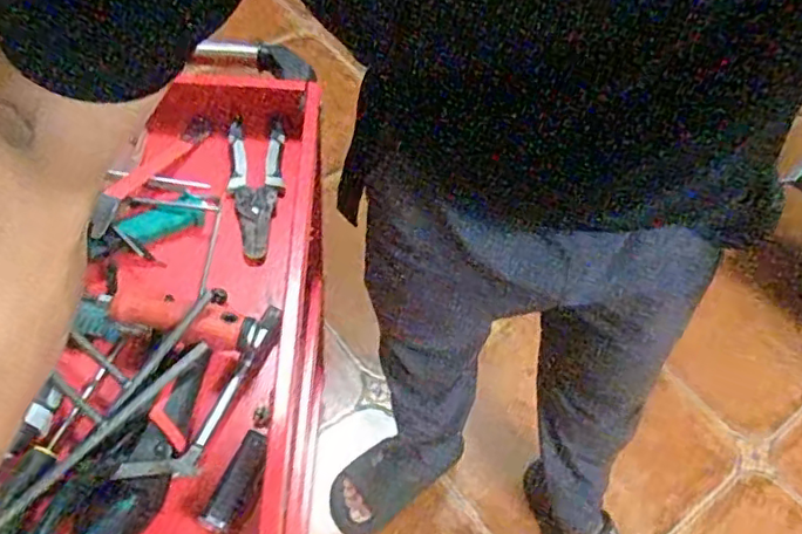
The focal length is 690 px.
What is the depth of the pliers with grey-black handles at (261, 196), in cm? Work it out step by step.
Edge pixels: (243, 128), (243, 254)
Actual size across the view ≈ 12.1 cm
Size in pixels = 254 − 128 = 126 px
Depth = focal length × actual size / size in pixels = 690 × 12.1 / 126 = 66.3 cm
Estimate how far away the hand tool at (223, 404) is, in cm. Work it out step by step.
Edge pixels: (279, 308), (179, 476)
Actual size across the view ≈ 15.2 cm
Size in pixels = √((279 − 179)² + (476 − 308)²) = 196 px
Depth = focal length × actual size / size in pixels = 690 × 15.2 / 196 = 53.5 cm
